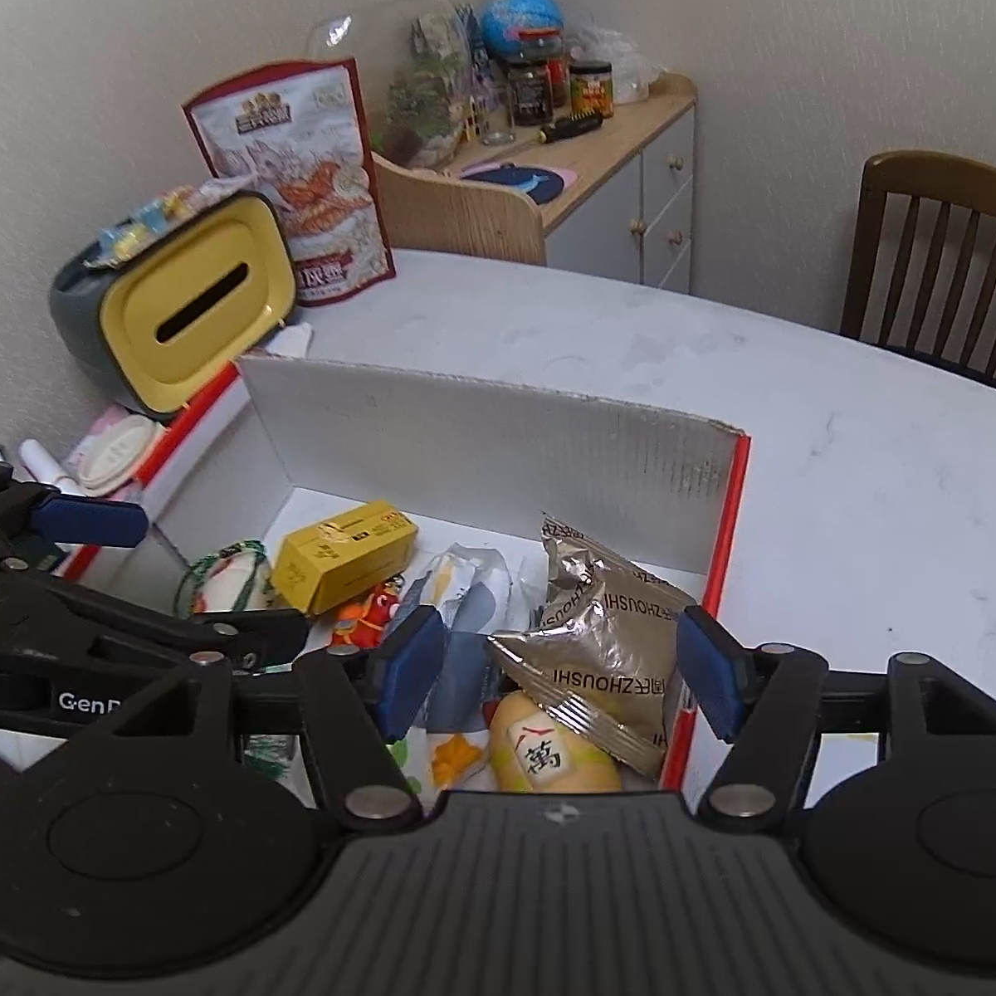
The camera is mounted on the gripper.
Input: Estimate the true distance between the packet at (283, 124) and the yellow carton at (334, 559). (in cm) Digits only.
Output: 37.8
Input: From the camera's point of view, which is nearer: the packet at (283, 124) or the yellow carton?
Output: yellow carton
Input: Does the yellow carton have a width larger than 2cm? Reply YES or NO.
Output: YES
